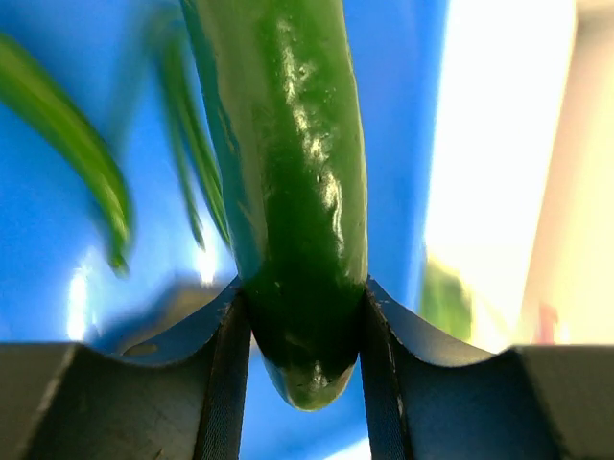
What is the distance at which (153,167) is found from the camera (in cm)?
26.5

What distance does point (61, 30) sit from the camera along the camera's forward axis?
0.216 m

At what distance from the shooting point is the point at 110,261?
10.21 inches

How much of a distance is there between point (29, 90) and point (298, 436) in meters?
0.265

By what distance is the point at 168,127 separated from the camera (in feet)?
0.858

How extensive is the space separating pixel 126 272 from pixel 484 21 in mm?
503

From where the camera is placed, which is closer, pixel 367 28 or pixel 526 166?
pixel 367 28

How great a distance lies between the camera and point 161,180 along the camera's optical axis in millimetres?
271

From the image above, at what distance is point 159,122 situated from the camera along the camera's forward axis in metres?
0.257

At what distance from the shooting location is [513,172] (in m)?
0.580

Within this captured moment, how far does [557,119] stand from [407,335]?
72.0 centimetres

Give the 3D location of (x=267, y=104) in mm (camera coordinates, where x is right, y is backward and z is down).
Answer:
(-9, -82, -27)

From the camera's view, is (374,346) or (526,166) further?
(526,166)

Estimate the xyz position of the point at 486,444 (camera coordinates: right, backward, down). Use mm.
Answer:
(21, -44, 26)

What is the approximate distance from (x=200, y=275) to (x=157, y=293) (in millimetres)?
34

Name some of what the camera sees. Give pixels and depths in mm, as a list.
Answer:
- dark green pod (303, 191): 91 mm

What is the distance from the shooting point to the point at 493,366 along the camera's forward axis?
0.041m

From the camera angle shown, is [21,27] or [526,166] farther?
[526,166]
